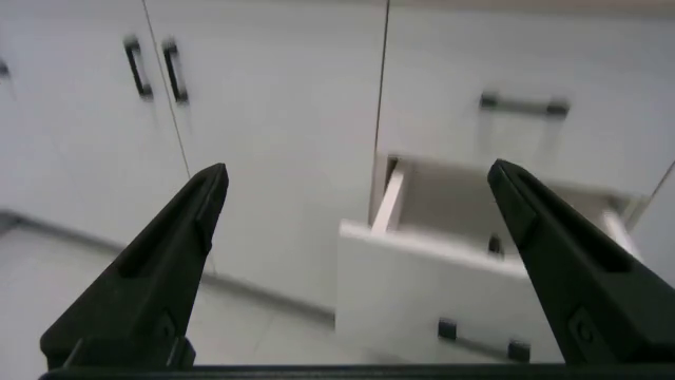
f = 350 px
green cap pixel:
Green cap not visible
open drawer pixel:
(422, 264)
